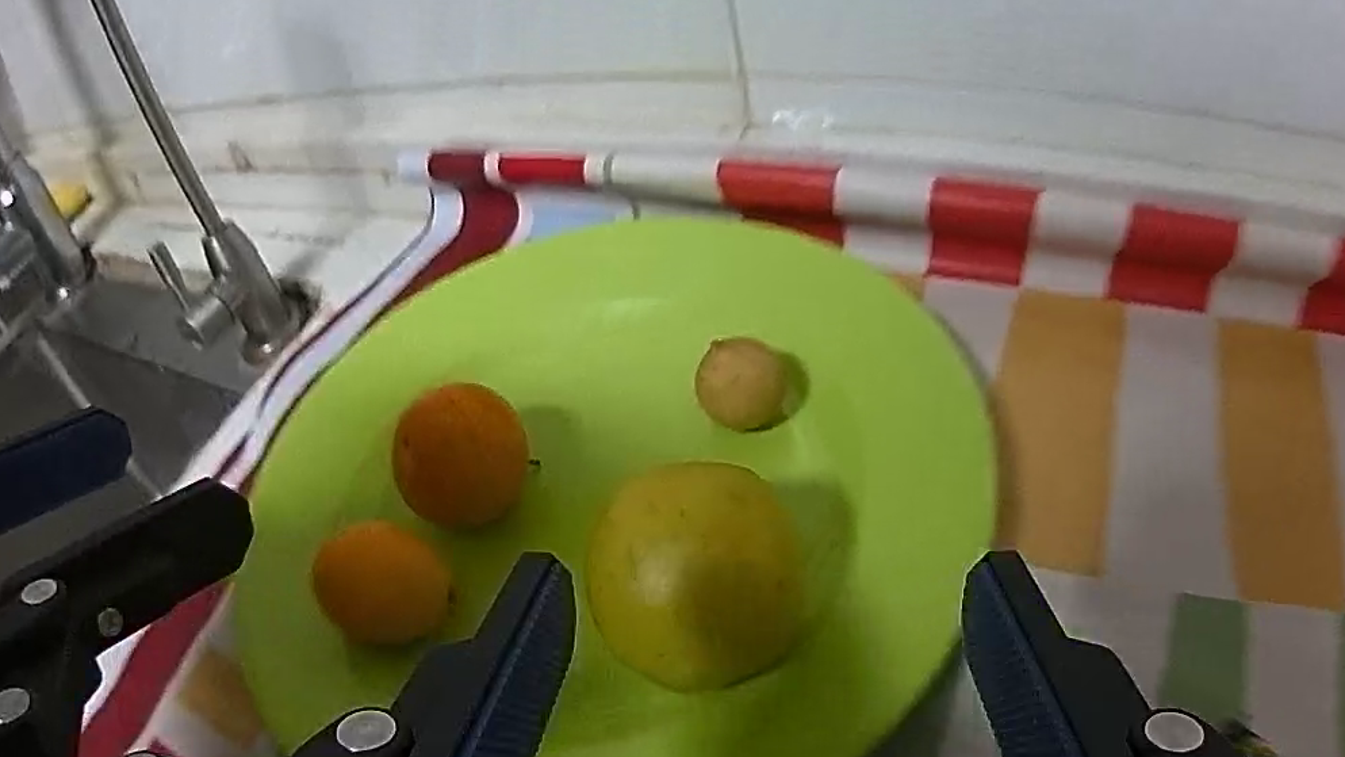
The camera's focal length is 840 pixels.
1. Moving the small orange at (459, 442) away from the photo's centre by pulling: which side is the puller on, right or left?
left
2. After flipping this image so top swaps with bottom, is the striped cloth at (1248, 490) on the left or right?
right
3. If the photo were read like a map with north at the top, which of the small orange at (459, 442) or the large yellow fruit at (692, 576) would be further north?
the small orange
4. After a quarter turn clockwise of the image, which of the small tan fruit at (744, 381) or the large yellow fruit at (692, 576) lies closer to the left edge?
the large yellow fruit
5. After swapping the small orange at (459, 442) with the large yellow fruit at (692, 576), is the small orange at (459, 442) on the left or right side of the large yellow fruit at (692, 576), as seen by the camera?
right
